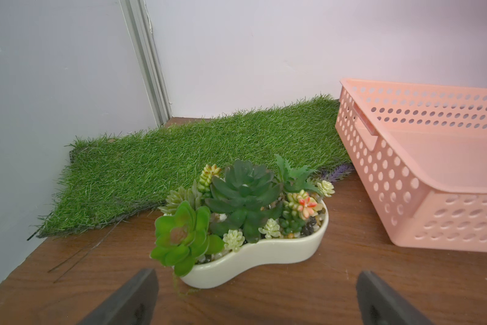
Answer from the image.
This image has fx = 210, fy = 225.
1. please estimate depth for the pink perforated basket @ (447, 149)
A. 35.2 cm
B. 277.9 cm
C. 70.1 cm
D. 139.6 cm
A
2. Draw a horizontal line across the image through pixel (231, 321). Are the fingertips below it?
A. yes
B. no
B
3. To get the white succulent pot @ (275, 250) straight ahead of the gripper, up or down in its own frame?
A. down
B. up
A
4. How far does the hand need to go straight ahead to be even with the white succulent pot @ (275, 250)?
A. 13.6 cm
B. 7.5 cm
B
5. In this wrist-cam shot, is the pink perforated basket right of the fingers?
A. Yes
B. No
A
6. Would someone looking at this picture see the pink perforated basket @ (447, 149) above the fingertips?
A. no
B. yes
B
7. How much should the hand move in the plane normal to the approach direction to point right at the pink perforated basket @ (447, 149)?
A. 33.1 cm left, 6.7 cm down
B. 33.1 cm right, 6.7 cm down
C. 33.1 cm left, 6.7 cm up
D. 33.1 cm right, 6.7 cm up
B
